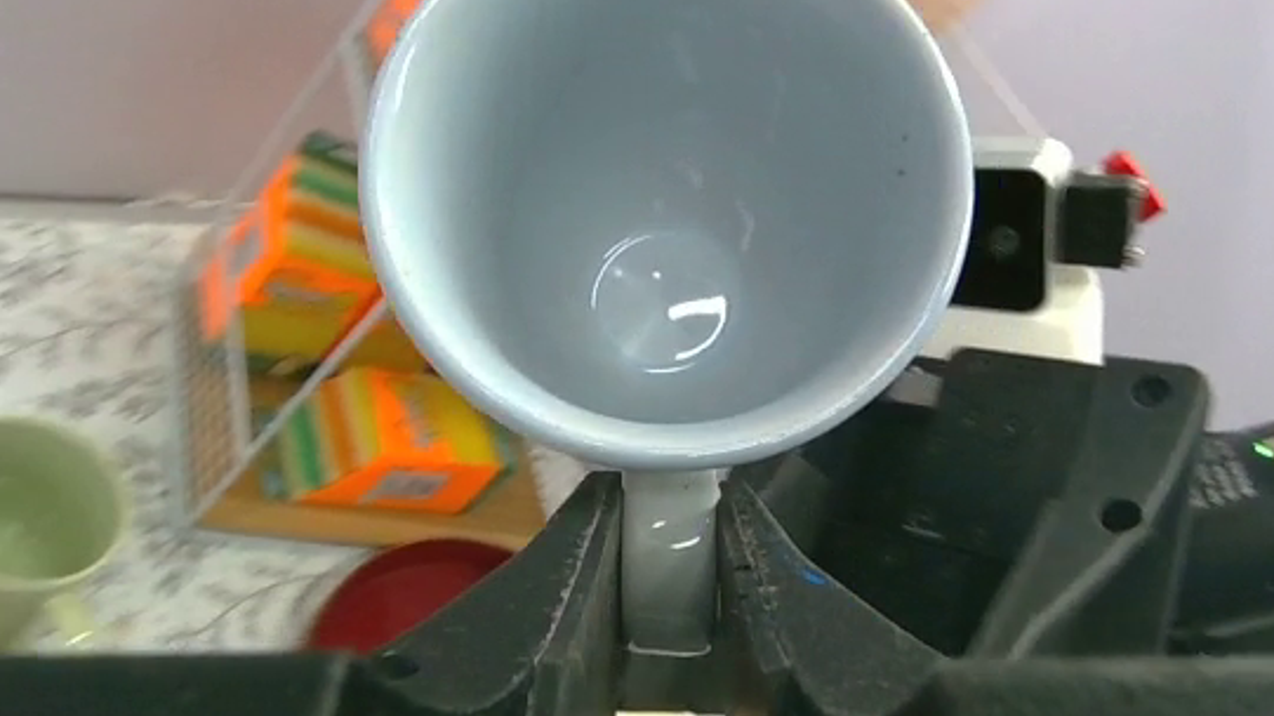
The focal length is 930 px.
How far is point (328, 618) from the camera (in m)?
0.557
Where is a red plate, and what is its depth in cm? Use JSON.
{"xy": [401, 587], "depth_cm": 62.5}
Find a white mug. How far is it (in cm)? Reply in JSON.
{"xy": [667, 175], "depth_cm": 15.7}
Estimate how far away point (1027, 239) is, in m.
0.237
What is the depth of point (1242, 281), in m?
0.637
